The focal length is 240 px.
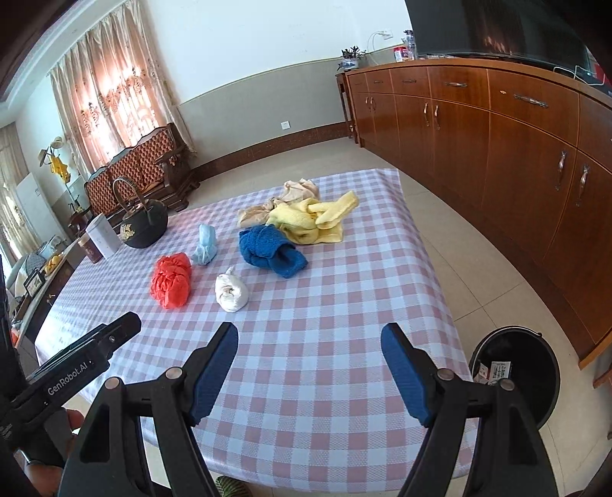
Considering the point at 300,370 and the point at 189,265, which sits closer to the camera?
the point at 300,370

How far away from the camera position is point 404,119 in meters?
1.110

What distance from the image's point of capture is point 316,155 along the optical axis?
2.083m

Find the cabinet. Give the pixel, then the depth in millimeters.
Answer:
(459,99), 633 millimeters

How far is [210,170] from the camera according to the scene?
2426 mm

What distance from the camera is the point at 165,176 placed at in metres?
1.762

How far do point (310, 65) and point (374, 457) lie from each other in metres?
2.775

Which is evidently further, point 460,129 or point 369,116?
point 369,116

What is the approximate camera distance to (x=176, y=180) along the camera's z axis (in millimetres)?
1905

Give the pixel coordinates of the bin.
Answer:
(516, 377)

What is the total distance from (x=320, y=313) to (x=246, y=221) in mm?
219

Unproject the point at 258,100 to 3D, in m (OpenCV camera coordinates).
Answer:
(-0.528, -1.722, 2.001)

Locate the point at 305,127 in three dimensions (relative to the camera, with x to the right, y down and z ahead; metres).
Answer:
(-0.030, -1.516, 2.295)

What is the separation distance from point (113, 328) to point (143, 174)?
2775 mm

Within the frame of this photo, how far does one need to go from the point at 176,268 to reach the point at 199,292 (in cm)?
4.9

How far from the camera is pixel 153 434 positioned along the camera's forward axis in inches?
6.29

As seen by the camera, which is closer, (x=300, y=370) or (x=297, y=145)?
(x=300, y=370)

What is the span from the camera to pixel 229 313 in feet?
0.884

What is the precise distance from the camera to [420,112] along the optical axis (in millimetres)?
938
